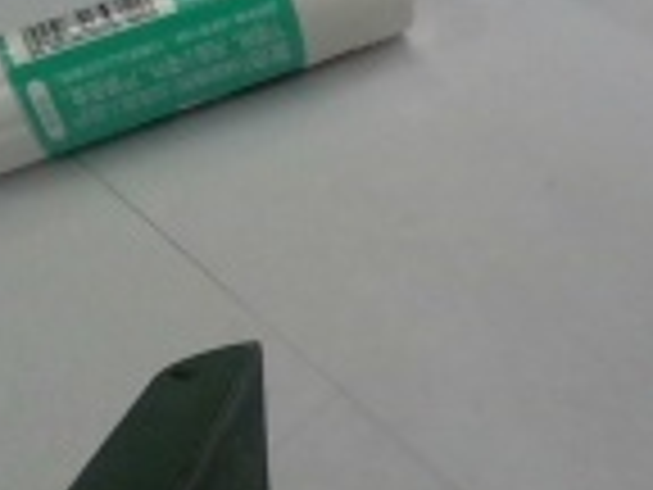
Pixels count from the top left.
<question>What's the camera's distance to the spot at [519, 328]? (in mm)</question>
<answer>173mm</answer>
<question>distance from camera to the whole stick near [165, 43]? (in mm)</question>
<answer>202mm</answer>
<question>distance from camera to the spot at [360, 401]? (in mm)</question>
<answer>168mm</answer>
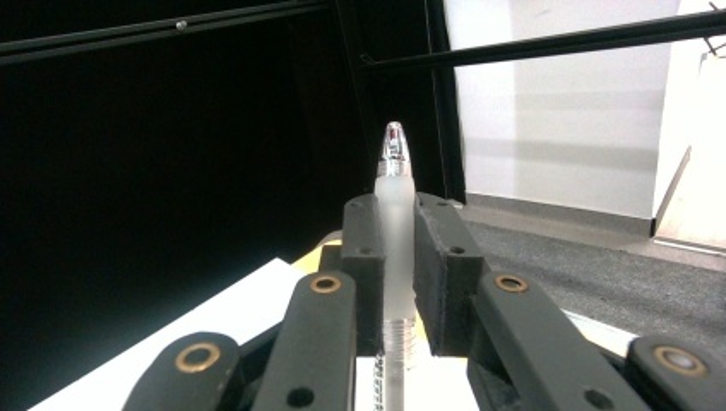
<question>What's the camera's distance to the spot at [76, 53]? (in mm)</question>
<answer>771mm</answer>
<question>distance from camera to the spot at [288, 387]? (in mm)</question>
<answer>48mm</answer>
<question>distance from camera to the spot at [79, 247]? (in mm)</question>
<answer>850mm</answer>
